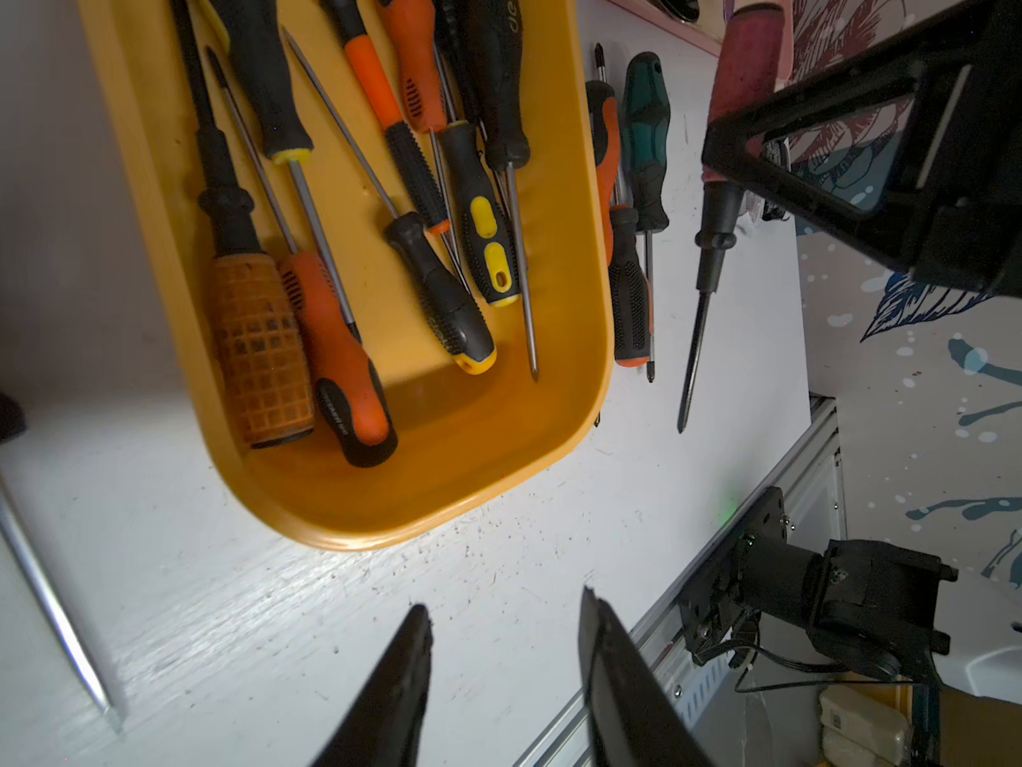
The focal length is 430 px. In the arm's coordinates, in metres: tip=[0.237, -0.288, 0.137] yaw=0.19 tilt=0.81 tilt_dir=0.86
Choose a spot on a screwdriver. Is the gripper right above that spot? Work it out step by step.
Screwdriver: at (452, 312)
Where the gripper would land: (398, 543)
Offset right in the image ≈ 0.047 m
Offset up in the image ≈ 0.077 m
Image right, in the arm's axes = (cos(yaw), sin(yaw)) = (cos(0.19), sin(0.19)) = (0.982, 0.189)
Image up, in the arm's axes = (-sin(yaw), cos(yaw)) = (-0.189, 0.982)
Move = offset right × image right + offset up × image up = 0.047 × (0.982, 0.189) + 0.077 × (-0.189, 0.982) = (0.032, 0.084) m
New position = tip + move = (0.237, -0.288) + (0.032, 0.084) = (0.269, -0.204) m
Distance to move = √(0.032² + 0.084²) = 0.090 m
Lined up (within 0.02 m)? 0.090 ≥ 0.02, so no
